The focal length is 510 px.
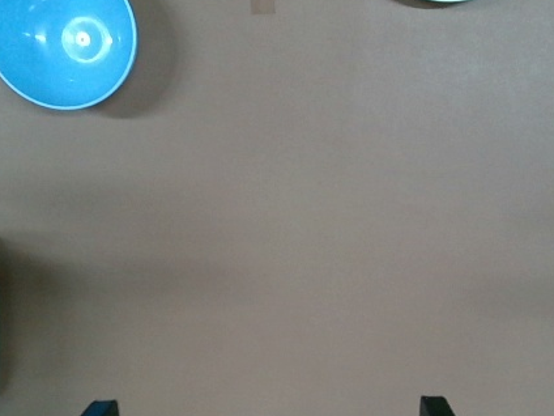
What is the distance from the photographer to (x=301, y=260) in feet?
1.82

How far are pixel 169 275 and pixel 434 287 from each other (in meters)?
0.29

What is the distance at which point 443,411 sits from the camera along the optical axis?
5.23 inches

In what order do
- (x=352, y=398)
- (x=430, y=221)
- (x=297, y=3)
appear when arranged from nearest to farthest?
(x=297, y=3) < (x=430, y=221) < (x=352, y=398)

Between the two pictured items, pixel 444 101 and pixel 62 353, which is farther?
pixel 62 353

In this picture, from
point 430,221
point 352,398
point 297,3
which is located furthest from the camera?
point 352,398

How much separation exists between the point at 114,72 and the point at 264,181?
17.9 cm

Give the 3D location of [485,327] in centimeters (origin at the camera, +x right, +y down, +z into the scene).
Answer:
(24.1, 13.8, 56.9)

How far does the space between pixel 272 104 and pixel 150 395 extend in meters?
0.36

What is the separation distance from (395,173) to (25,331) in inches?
17.44

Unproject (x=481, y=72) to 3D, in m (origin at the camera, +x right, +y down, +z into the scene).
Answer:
(0.213, -0.141, 0.516)

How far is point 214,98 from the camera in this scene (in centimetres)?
52.3

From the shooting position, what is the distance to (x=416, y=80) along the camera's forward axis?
1.699 ft

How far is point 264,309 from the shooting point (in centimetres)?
56.6

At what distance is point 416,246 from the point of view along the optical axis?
55.1 centimetres

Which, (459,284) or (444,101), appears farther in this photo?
(459,284)

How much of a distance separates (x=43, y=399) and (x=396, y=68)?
538mm

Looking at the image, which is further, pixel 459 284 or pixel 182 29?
pixel 459 284

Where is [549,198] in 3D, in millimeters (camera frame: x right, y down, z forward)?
(300, -11, 540)

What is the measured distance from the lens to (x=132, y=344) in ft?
1.89

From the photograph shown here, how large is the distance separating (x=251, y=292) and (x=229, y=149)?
15.8 cm

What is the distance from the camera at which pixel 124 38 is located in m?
0.48

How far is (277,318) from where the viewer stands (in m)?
0.57
